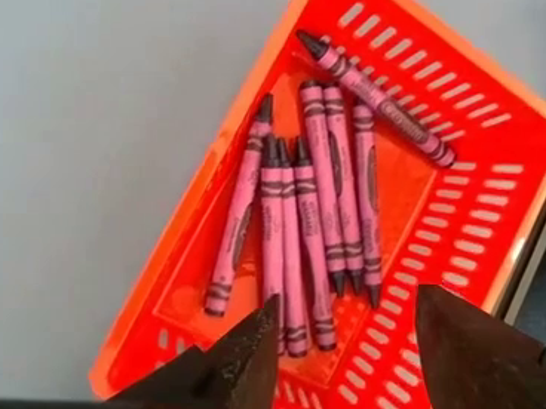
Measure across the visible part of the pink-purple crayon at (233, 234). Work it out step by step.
True size ≈ 8.9 cm
Edges: (213, 314), (270, 95)
Apparent size = √((270 − 213)² + (314 − 95)²) = 226 px
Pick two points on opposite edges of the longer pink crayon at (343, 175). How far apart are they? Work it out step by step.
True size ≈ 8.6 cm
Edges: (332, 86), (359, 290)
Apparent size = √((359 − 332)² + (290 − 86)²) = 206 px
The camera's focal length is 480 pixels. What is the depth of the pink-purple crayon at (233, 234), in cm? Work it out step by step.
Distance from the camera = focal length × true size ÷ apparent size = 480 × 8.9 ÷ 226 = 18.9 cm
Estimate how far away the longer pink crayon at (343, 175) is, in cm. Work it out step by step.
Distance from the camera = focal length × true size ÷ apparent size = 480 × 8.6 ÷ 206 = 20.0 cm
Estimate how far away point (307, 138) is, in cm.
19.7
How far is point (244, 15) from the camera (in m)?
0.195
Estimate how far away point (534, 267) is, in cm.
25.0
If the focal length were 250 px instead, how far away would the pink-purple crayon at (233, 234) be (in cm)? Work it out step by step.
Distance from the camera = focal length × true size ÷ apparent size = 250 × 8.9 ÷ 226 = 9.8 cm
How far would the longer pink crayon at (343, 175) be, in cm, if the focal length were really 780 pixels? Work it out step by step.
Distance from the camera = focal length × true size ÷ apparent size = 780 × 8.6 ÷ 206 = 32.6 cm
